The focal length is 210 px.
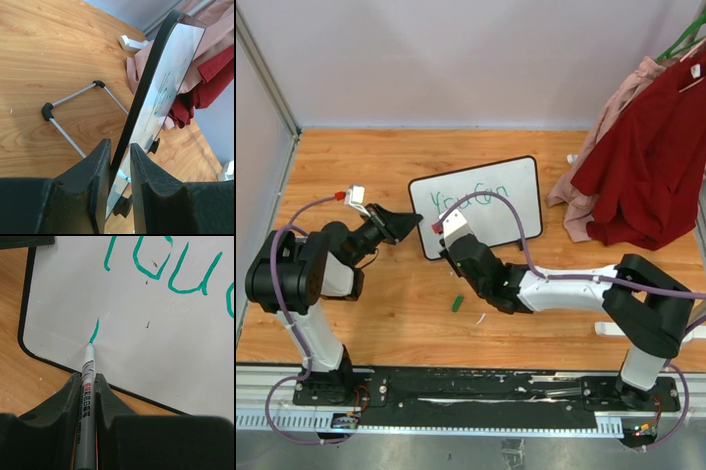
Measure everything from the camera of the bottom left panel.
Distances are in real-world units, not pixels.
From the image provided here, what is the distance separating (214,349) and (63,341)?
0.135 meters

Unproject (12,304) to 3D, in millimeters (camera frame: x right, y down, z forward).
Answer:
(-128, -60, 242)

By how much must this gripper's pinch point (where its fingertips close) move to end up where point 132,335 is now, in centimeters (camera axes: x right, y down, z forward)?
(3.4, -3.4, 3.8)

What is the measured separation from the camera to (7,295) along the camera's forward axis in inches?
9.60

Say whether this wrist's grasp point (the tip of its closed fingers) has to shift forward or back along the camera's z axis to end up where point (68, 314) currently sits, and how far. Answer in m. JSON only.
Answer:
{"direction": "forward", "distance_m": 0.034}

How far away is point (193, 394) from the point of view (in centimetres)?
22.0

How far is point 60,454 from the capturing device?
2.52 inches

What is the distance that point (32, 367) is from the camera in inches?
9.04

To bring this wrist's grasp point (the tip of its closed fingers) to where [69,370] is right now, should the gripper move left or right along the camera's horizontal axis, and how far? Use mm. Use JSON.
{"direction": "left", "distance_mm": 34}

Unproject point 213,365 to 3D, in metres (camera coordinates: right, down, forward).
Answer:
(0.085, 0.011, 0.195)

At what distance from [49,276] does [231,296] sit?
0.456 feet

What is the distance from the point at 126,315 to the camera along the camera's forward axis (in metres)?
0.177

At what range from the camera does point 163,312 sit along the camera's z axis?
171 millimetres

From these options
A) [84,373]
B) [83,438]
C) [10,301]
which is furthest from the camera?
[10,301]

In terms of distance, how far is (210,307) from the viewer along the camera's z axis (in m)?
0.164

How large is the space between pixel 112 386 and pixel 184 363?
77 millimetres

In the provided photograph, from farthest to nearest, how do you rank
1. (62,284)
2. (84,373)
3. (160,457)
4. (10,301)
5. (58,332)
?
(10,301) → (58,332) → (62,284) → (84,373) → (160,457)

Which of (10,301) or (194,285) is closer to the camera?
(194,285)

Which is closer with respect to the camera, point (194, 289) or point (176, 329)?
point (194, 289)

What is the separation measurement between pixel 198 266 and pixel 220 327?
0.052m

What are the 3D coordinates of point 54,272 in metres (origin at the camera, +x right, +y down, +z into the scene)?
(-0.050, -0.064, 0.162)

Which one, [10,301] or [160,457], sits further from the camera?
[10,301]

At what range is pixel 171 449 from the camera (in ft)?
0.103

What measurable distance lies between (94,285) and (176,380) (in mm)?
119

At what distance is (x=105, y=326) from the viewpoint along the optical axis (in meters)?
0.184

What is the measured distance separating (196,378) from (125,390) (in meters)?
0.072

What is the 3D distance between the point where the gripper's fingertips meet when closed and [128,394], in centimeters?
9.4
